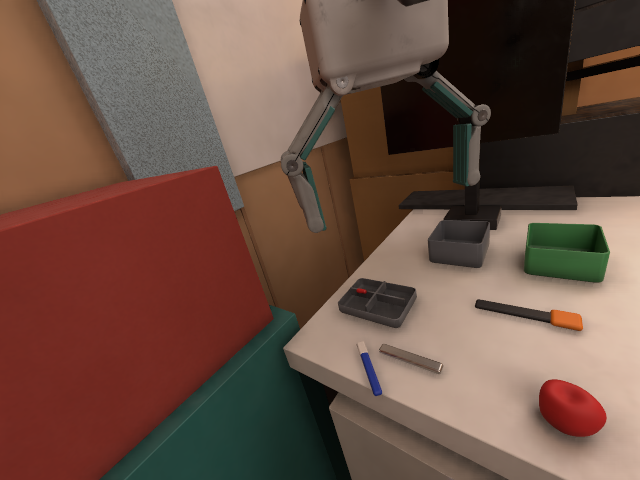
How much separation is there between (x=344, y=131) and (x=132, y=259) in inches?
52.06

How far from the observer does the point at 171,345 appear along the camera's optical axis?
0.373 meters

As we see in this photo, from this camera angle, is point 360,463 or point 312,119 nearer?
point 312,119

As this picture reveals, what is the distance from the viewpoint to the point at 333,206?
1431mm

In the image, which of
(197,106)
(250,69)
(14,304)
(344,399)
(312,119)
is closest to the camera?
(312,119)

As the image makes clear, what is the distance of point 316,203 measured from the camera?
0.192 meters

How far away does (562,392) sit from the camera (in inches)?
11.19

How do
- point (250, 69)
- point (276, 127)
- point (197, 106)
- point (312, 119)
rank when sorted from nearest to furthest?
point (312, 119) → point (197, 106) → point (250, 69) → point (276, 127)

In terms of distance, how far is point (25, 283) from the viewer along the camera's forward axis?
10.21 inches

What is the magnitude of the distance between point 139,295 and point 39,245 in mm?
109

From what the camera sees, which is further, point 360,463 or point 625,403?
point 360,463

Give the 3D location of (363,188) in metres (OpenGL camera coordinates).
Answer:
(0.228, 0.269, -1.399)

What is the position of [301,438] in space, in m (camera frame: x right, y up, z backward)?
(-0.040, -0.424, -0.571)

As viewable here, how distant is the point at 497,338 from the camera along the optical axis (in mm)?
407

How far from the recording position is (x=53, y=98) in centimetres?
58.5

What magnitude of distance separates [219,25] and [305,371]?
40.85 inches

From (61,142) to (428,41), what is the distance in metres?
0.786

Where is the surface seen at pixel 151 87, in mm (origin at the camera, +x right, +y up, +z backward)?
(-432, 391, -685)

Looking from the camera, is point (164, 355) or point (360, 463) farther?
point (360, 463)

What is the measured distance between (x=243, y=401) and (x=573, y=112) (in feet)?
4.015

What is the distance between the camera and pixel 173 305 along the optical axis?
37.1 centimetres

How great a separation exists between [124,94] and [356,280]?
0.713 meters

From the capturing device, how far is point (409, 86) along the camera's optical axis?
64.5 centimetres
